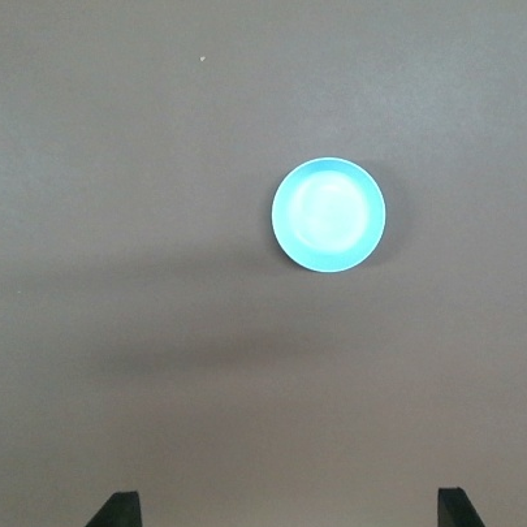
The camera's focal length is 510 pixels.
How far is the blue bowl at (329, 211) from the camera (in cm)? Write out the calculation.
Real span ≈ 12.3 cm
Opposite edges: (328, 158), (328, 271)
Apparent span = 271 − 158 = 113 px
Depth = focal length × real span ÷ apparent span = 510 × 12.3 ÷ 113 = 55.5 cm
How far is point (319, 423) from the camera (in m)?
0.65
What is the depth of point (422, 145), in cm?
56.0
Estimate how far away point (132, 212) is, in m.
0.58
